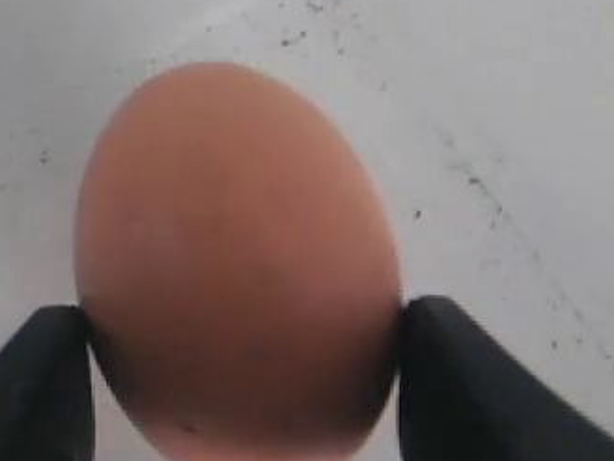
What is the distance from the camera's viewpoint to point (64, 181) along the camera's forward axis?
0.16 meters

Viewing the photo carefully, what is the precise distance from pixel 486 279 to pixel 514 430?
0.09 m

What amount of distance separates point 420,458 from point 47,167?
84mm

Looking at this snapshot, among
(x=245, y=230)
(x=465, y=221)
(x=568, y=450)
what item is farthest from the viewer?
(x=465, y=221)

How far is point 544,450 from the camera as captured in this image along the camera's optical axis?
8.6cm

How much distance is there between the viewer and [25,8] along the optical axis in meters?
0.17

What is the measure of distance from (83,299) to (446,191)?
0.08 m

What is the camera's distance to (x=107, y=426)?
0.16 metres

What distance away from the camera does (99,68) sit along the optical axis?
0.17 meters

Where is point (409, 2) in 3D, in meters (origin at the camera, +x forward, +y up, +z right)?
(0.191, 0.048, 0.022)

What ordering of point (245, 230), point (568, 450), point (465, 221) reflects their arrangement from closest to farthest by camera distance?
point (568, 450) → point (245, 230) → point (465, 221)

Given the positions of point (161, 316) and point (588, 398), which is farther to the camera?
point (588, 398)

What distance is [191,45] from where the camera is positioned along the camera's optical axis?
174mm

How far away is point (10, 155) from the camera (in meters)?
0.16

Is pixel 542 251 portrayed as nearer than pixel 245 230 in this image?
No

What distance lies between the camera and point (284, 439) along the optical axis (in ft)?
0.38

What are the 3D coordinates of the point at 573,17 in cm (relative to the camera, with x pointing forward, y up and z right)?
(20.3, 4.7, 5.8)

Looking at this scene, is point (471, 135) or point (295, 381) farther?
point (471, 135)

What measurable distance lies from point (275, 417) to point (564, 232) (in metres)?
0.10

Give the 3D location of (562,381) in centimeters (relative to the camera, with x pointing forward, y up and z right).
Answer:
(18.1, -2.7, 4.7)

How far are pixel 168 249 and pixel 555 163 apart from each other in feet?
0.35

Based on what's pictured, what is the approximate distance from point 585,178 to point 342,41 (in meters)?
0.06

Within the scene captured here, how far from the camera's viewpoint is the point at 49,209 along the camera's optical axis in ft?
0.53
